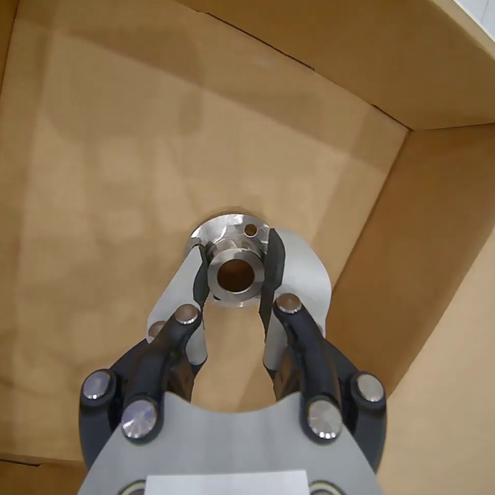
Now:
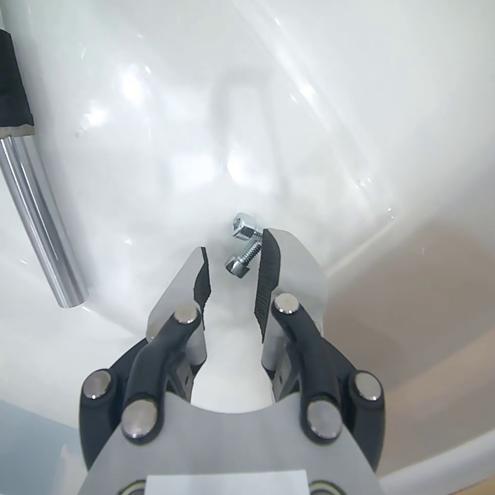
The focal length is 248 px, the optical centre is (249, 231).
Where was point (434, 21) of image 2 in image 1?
out of view
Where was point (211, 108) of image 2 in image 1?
out of view
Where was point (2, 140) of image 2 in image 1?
out of view
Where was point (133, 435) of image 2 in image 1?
on the gripper
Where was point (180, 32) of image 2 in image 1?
out of view
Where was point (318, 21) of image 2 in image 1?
out of view
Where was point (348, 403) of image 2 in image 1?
on the gripper
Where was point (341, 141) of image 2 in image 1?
out of view
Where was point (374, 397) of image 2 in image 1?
on the gripper
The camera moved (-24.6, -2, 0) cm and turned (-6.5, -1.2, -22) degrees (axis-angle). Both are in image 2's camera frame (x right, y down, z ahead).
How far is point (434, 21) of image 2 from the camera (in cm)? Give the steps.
Match in image 1: out of view, so can't triangulate
Depth by eye: about 9.2 cm
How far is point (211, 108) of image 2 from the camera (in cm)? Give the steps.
Match in image 1: out of view, so can't triangulate
Depth by eye: about 10.7 cm
